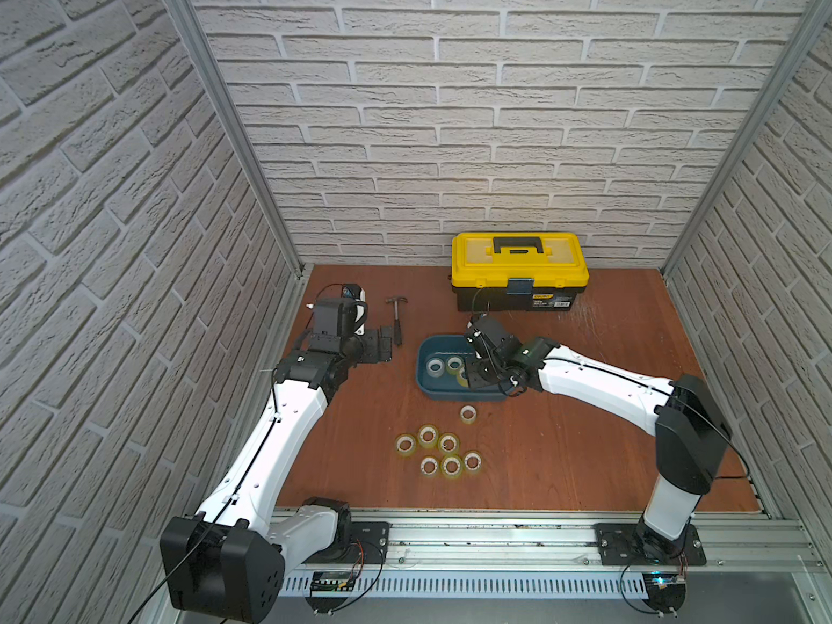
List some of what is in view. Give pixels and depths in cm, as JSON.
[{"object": "yellow tape roll seven", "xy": [428, 465], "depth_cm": 84.8}, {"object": "grey claw hammer", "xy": [394, 300], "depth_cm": 112.9}, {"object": "yellow tape roll three", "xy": [428, 435], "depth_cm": 88.9}, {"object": "yellow tape roll two", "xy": [404, 444], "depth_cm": 87.5}, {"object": "yellow black toolbox", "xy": [490, 271], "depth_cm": 100.5}]
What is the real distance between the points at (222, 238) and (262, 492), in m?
0.672
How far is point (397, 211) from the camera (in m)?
1.113
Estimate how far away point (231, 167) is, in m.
0.917
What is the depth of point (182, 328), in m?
0.758
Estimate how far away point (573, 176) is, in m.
1.029
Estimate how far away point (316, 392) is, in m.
0.512
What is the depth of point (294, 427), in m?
0.475
